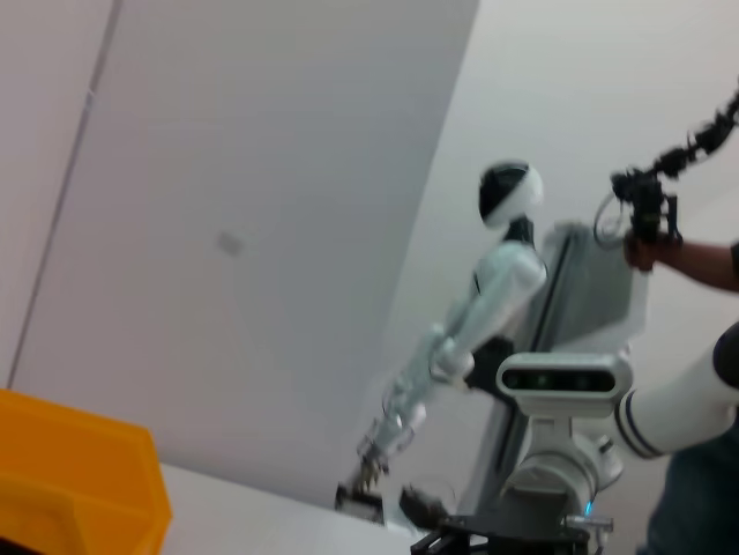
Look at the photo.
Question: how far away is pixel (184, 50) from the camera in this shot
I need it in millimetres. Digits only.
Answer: 801

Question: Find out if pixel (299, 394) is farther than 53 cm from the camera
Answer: yes

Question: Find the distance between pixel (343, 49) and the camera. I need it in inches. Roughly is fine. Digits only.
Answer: 32

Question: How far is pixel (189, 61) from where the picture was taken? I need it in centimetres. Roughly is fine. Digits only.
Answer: 80

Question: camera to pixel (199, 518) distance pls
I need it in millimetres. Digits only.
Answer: 695

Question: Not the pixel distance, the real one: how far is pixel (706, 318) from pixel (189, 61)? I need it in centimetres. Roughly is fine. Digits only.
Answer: 218

